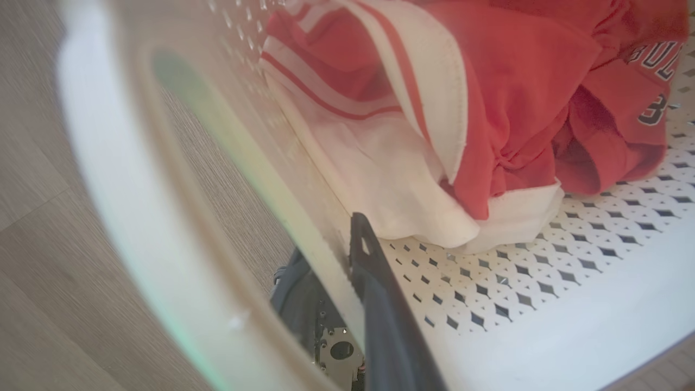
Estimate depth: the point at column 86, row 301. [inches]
About 16.4 in.
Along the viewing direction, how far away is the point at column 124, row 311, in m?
About 0.409 m.
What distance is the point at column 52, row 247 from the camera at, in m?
About 0.388 m.
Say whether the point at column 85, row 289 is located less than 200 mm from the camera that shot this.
No.
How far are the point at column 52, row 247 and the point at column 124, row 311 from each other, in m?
About 0.147 m.
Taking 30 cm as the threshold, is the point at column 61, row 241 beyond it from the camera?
Yes.
